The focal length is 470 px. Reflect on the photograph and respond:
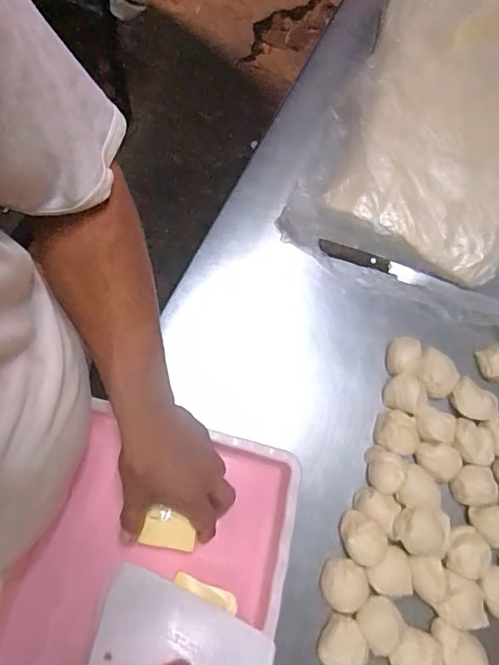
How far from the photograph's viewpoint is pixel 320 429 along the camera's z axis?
1.903 feet

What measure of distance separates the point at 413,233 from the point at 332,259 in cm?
10.2

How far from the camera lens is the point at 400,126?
59.2 centimetres

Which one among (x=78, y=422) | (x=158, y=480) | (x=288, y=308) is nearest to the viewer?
(x=78, y=422)

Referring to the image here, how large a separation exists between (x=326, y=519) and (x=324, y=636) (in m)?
0.104

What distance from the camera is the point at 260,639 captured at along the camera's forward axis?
1.525 feet

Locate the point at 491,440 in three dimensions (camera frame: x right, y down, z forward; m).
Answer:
(0.268, 0.112, 0.570)

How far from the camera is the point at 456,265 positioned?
0.585m

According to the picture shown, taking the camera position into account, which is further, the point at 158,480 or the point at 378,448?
the point at 378,448

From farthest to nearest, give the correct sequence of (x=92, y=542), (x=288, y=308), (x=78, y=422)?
(x=288, y=308), (x=92, y=542), (x=78, y=422)

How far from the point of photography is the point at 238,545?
53.2cm

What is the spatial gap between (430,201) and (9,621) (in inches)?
25.25

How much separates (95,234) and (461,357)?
0.501 meters

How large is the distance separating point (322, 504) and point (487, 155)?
48.4cm

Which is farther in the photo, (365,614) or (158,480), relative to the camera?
(365,614)

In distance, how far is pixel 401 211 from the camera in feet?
1.889

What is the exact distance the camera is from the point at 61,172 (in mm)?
273

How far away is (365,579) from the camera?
535mm

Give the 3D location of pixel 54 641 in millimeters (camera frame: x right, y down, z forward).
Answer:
(-189, 286, 480)

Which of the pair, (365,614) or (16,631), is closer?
(16,631)

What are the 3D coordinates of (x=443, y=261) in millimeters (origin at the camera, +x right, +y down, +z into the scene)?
(236, -95, 584)

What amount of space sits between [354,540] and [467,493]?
0.467 ft

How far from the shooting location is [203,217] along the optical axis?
1.981 ft
